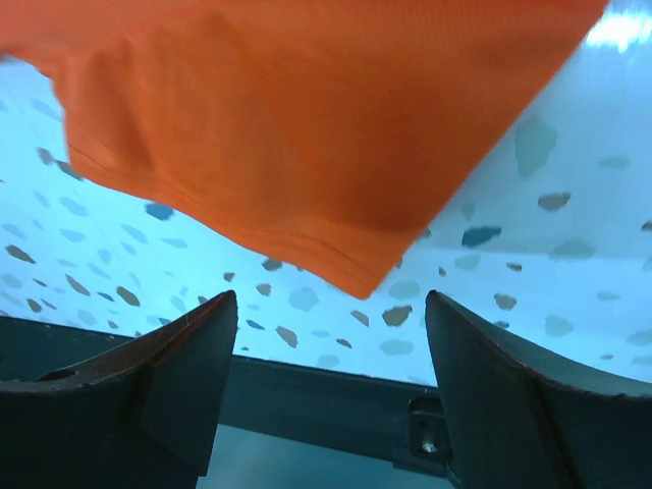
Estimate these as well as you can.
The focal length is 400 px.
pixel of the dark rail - (307, 409)
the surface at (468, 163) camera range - 13.6 cm.
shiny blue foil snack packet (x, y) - Can't see any shiny blue foil snack packet.
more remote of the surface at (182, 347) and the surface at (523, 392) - The surface at (182, 347).
